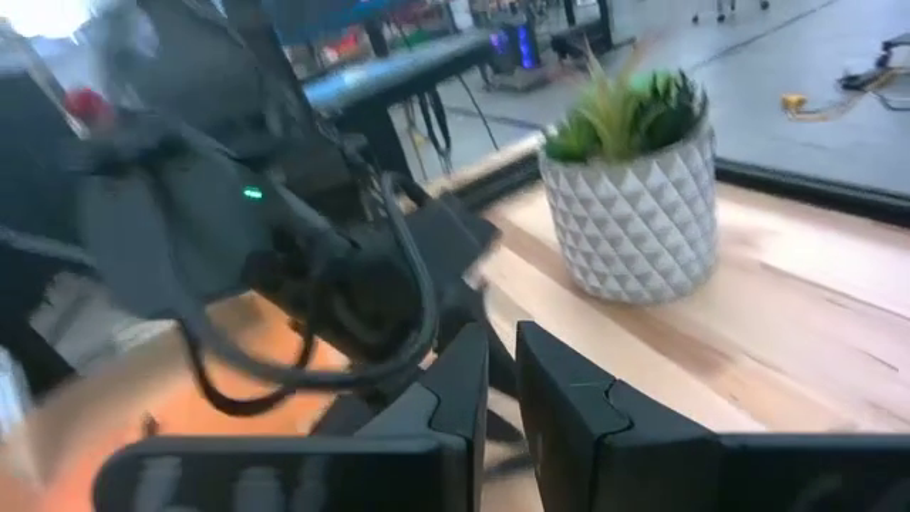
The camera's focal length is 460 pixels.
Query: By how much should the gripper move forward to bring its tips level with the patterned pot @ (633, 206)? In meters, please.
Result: 0.233 meters.
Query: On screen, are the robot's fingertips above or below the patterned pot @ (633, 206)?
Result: Below.
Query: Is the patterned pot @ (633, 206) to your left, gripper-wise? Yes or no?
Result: No.
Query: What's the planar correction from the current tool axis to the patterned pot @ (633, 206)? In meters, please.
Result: Right 0.118 meters; down 0.028 meters.
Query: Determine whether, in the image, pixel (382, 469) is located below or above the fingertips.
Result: Below.
